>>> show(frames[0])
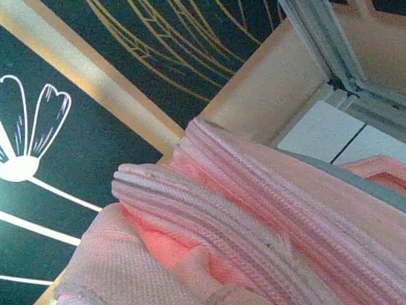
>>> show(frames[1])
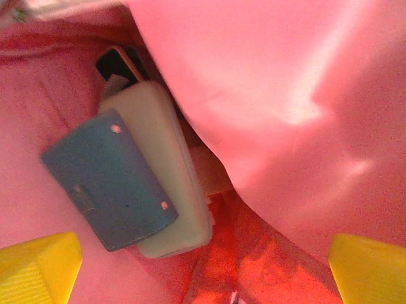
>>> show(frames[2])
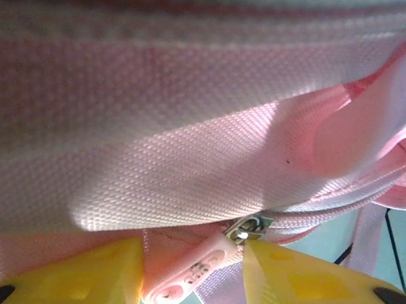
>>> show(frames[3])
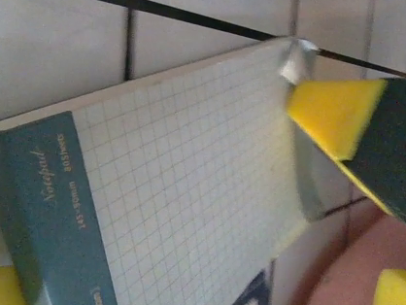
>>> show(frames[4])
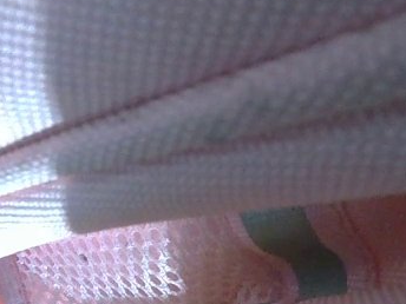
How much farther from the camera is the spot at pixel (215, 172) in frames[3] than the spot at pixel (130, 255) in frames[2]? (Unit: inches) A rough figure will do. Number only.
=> 2
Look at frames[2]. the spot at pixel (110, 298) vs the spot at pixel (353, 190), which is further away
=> spot at pixel (353, 190)
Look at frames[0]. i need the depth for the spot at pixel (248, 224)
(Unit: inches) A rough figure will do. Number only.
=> 4
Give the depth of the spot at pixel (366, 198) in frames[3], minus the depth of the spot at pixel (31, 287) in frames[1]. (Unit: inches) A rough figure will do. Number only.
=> 9
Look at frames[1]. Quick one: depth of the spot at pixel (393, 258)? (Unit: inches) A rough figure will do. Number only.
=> 3
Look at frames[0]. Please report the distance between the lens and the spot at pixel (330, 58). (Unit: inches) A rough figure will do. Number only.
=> 24
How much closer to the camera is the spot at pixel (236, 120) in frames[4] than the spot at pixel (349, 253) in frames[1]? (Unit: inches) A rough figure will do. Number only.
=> 1
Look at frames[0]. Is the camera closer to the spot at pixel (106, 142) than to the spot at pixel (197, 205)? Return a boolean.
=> false
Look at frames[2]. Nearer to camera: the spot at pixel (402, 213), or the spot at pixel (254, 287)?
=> spot at pixel (254, 287)
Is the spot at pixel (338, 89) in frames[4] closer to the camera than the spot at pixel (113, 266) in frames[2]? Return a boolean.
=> true
